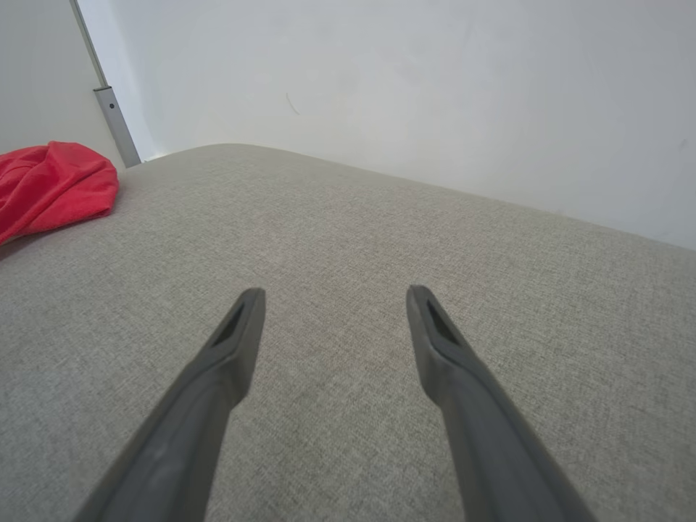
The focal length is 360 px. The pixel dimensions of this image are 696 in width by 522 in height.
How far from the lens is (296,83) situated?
0.586 m

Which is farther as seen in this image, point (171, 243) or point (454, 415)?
point (171, 243)

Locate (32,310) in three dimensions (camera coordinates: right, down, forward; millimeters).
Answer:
(-188, 30, 205)

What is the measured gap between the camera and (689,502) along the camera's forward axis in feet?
0.338

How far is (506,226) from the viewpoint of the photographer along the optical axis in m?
0.257

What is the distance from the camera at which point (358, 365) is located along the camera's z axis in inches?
6.01

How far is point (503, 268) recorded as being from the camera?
20.8 centimetres

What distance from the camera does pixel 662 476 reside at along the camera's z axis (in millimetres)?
110

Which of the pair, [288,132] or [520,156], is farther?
[288,132]

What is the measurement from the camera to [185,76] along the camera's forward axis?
0.770 metres

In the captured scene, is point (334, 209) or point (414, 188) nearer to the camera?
point (334, 209)

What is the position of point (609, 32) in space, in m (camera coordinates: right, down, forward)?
(0.247, -0.215, 0.323)

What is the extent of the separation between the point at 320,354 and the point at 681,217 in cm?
40.6

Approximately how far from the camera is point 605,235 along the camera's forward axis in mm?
251

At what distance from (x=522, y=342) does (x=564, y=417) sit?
0.037 meters

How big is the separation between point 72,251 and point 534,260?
1.044 feet

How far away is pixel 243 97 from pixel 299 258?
1.911ft

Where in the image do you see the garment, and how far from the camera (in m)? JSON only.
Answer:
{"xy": [21, 192], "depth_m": 0.273}
